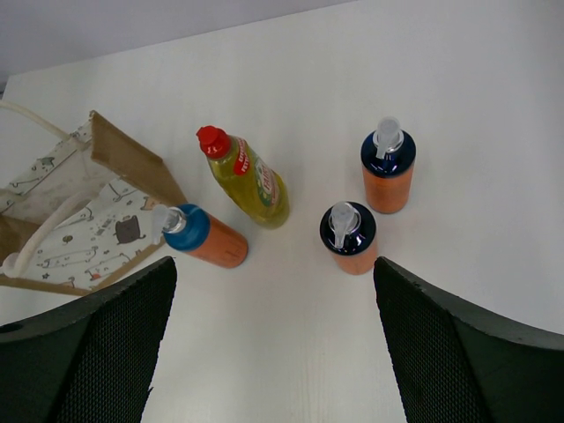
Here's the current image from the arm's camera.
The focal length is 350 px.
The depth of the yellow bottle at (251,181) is 39 centimeters.
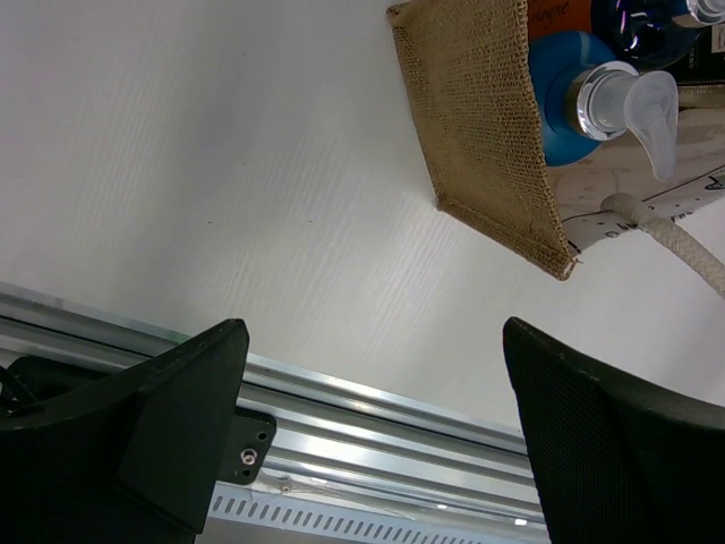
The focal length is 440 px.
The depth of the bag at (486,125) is 21 centimeters.
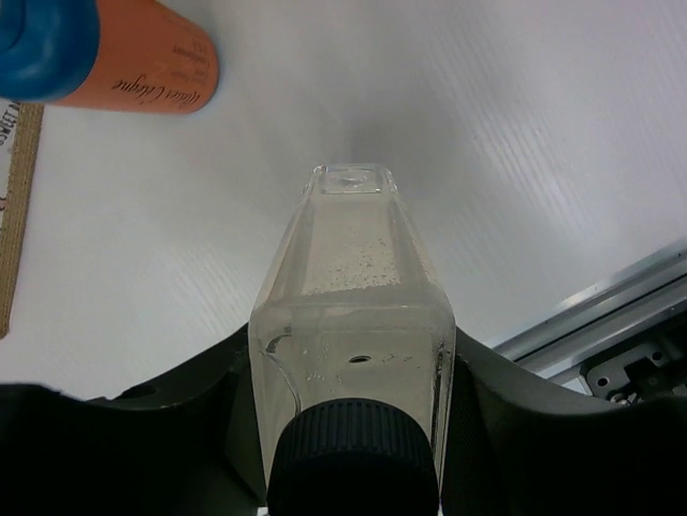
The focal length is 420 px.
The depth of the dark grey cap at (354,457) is 8 centimeters.
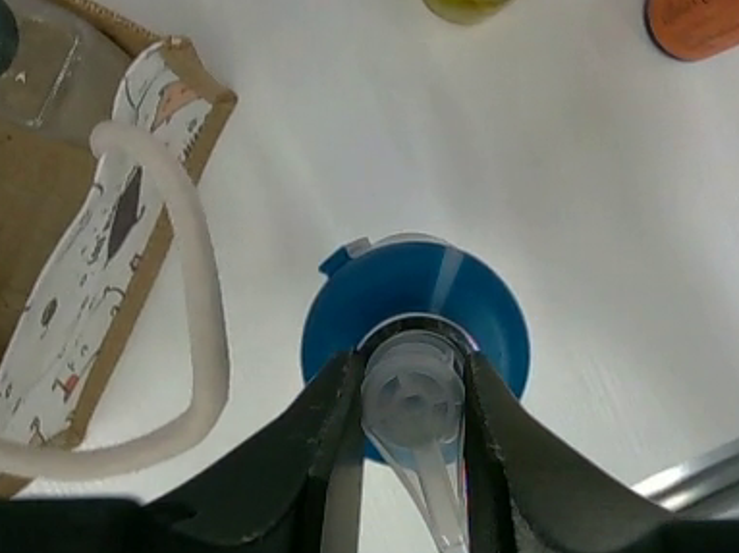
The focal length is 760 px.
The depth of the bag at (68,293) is 32 centimeters.
